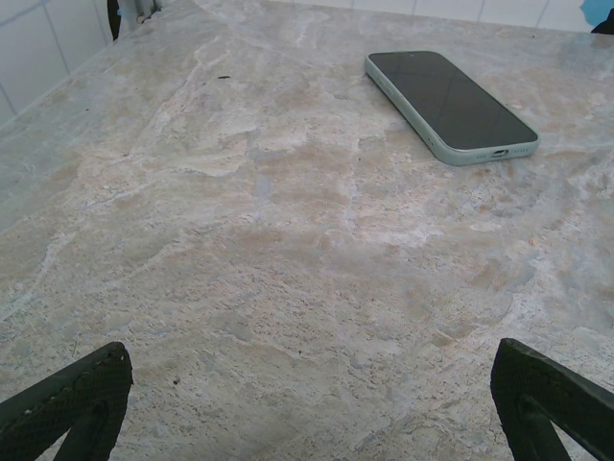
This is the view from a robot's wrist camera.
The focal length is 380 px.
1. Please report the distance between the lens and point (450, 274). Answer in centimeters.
17.6 cm
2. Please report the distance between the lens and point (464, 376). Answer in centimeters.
14.2 cm
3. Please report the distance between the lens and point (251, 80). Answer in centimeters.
30.4 cm
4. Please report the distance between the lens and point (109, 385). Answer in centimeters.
8.6 cm
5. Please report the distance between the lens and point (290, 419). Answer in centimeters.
12.9 cm
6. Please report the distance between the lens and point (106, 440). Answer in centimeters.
8.6 cm
